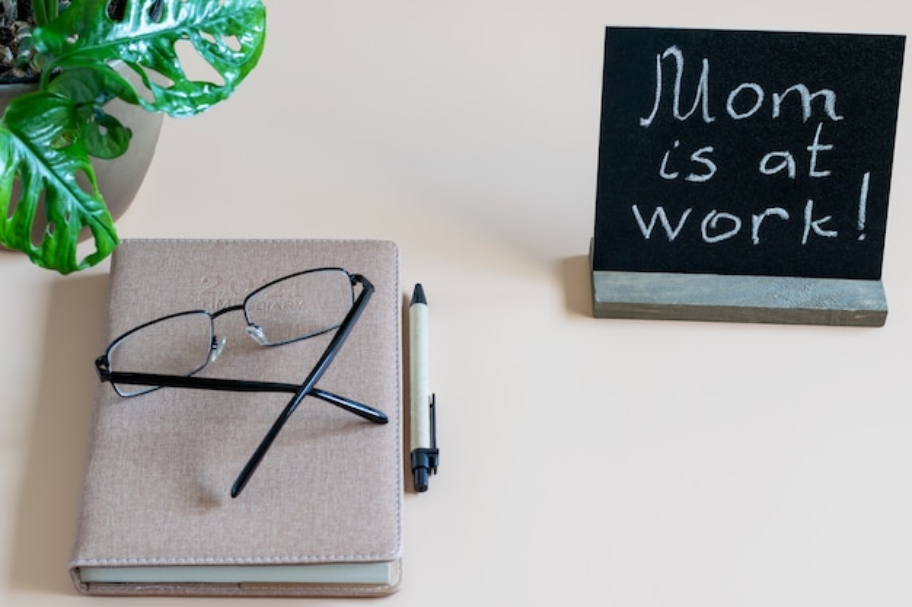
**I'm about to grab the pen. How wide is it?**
1.1 centimeters

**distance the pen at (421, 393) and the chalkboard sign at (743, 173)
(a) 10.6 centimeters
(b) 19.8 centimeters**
b

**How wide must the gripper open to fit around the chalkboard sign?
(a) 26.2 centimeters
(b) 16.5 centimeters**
b

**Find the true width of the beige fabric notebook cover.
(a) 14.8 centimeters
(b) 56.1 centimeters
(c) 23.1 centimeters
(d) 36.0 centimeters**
a

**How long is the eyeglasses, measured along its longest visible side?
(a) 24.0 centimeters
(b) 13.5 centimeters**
b

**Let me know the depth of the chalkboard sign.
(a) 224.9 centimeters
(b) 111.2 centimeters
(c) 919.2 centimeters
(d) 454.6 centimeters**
b

